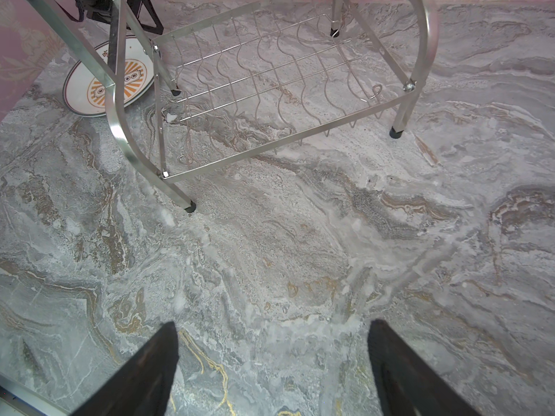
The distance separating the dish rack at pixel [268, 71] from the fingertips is 43 centimeters.
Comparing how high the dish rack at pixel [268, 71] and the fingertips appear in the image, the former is higher.
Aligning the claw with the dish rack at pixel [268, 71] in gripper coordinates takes 1 centimeter left and 9 centimeters up.
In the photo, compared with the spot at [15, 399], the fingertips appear higher.
